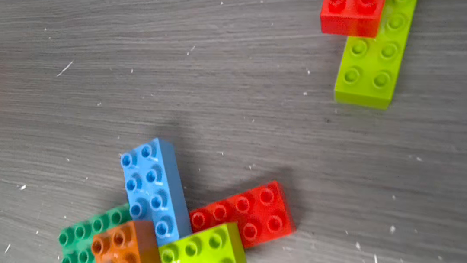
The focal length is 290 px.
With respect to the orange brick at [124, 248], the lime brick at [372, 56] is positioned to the right in the frame.
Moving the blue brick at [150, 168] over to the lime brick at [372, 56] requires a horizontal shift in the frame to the right.
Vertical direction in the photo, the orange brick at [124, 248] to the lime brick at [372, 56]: up.
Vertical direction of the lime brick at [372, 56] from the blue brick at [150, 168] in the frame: up
